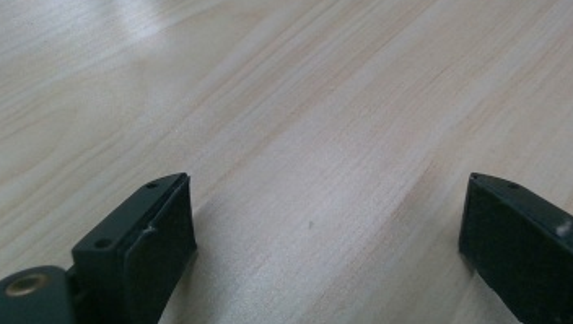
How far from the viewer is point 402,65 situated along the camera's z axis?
0.139m

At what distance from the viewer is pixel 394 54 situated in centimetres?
14.2

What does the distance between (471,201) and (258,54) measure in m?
0.097

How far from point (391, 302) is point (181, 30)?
132 mm

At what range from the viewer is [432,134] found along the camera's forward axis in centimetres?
12.2

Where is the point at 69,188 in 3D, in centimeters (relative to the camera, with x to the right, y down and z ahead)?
(-7.0, 0.8, 11.4)

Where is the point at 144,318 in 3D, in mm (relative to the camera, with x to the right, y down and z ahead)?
(-27, 30, 66)

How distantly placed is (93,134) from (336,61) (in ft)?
0.308

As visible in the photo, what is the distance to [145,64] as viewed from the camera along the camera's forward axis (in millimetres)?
141

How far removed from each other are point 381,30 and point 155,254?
0.127 m

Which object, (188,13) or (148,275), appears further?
(188,13)

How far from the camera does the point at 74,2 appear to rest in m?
0.161

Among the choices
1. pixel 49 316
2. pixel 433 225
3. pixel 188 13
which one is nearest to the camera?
pixel 49 316

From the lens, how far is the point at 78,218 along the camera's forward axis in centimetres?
10.9

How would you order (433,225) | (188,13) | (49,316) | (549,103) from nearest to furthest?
1. (49,316)
2. (433,225)
3. (549,103)
4. (188,13)

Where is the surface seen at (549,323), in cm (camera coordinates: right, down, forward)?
(4.8, 3.0, 6.3)

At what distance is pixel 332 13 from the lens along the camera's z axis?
15.5cm

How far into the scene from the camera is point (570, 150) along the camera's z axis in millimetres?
118

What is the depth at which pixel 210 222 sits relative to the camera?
107 mm

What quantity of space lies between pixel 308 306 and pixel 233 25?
0.117 m

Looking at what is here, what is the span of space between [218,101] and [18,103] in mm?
74

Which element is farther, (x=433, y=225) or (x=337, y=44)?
(x=337, y=44)

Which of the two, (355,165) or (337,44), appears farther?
(337,44)
